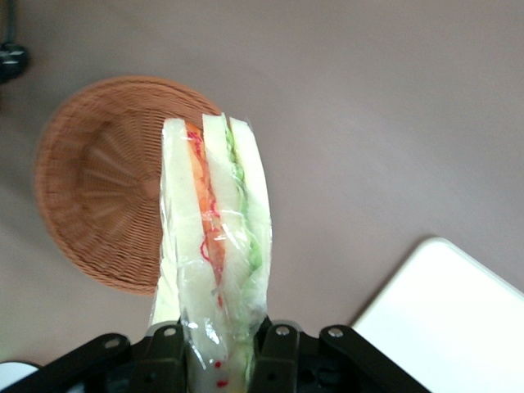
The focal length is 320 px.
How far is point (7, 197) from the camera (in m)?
0.474
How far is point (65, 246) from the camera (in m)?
0.440
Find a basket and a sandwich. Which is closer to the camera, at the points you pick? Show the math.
Basket: at (103, 188), depth: about 46.5 cm
Sandwich: at (214, 246), depth: about 12.6 cm
Depths: 12.6 < 46.5
Closer to the camera: sandwich
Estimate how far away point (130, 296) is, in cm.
50.3
